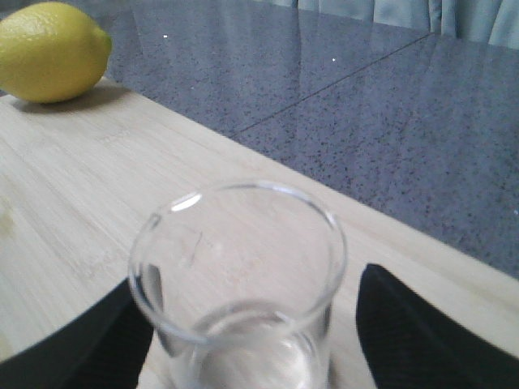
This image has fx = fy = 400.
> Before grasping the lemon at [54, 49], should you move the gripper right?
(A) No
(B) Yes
(A) No
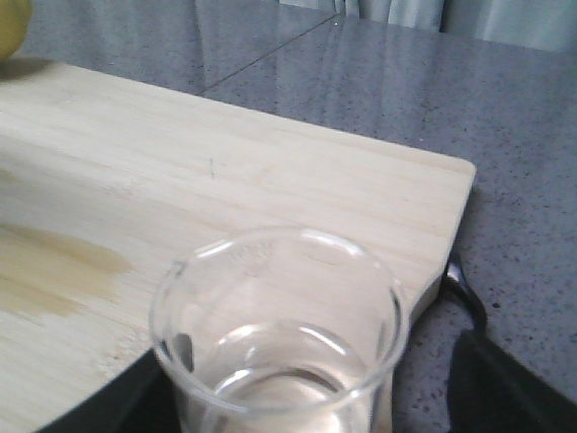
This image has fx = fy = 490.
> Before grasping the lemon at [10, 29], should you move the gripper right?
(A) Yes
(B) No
(B) No
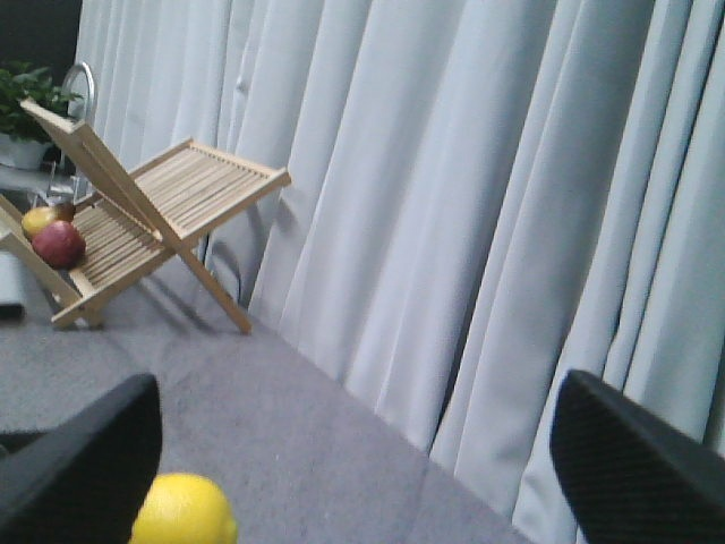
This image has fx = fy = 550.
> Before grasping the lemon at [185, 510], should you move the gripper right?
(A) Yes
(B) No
(B) No
